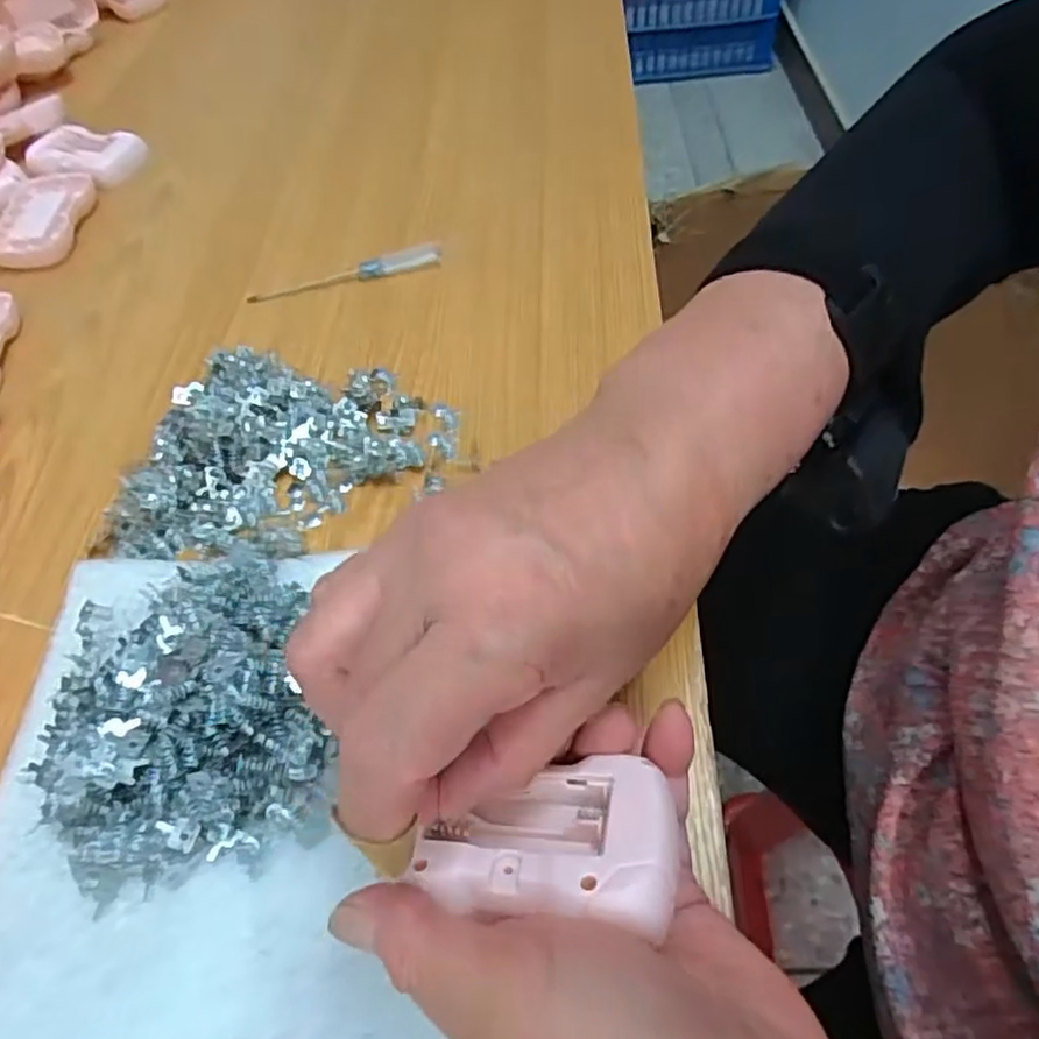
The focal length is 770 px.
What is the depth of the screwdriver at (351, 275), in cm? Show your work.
Edge pixels: (246, 301), (441, 252)
Actual size across the line of sight ≈ 12.1 cm
Size in the image = √((441 − 246)² + (301 − 252)²) = 201 px
Depth = focal length × actual size ÷ size in the image = 770 × 12.1 ÷ 201 = 46.4 cm
